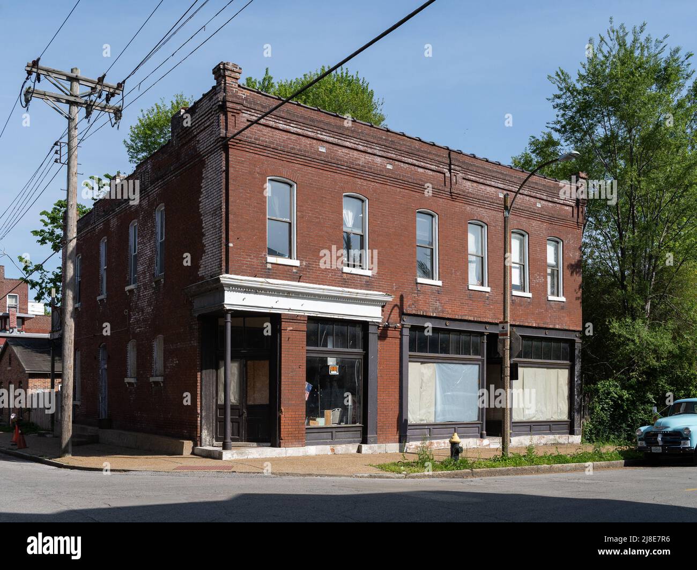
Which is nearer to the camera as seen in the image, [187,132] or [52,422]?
[187,132]

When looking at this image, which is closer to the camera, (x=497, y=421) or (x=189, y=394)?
(x=189, y=394)

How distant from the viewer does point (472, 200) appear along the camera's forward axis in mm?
22828

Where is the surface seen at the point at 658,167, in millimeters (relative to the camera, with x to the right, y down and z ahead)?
(11428, -4344, 26125)

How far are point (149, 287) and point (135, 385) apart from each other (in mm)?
3242

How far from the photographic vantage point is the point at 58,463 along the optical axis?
17.7 meters

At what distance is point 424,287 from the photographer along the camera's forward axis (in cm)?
2119

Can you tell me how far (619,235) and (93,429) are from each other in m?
20.9

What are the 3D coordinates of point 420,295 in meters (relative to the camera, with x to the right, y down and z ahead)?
(2.13, 0.31, 21.03)

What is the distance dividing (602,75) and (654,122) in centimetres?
262

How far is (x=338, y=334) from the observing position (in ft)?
63.1

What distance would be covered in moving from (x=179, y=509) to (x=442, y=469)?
7.60 meters

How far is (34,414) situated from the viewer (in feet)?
112

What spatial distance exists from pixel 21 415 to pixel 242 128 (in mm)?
25068

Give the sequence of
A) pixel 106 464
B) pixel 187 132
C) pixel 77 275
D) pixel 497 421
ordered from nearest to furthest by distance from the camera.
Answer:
pixel 106 464, pixel 187 132, pixel 497 421, pixel 77 275

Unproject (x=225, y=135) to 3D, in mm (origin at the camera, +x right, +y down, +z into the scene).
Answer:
(-3048, -3728, 17609)

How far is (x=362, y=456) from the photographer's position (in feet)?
59.7

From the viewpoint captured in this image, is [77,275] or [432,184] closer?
[432,184]

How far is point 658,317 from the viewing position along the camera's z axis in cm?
2797

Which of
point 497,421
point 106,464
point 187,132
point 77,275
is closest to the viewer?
point 106,464

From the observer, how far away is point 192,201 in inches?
757

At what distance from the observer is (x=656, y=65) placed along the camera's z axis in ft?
86.8

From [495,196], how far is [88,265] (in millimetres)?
15776
